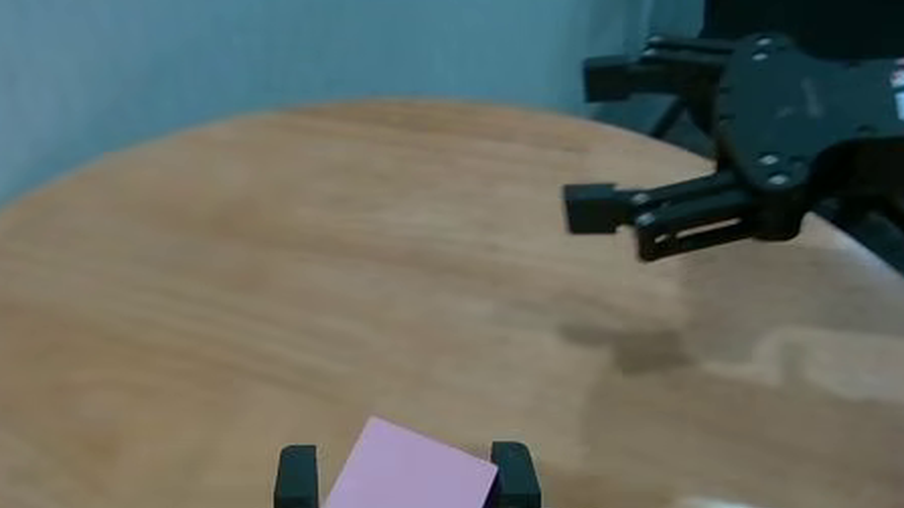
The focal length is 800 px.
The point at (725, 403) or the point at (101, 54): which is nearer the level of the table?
point at (725, 403)
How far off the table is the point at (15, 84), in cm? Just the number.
5.9
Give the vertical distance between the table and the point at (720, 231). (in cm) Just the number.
9.7
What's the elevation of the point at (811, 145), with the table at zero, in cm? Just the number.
11.9
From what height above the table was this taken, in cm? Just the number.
29.3
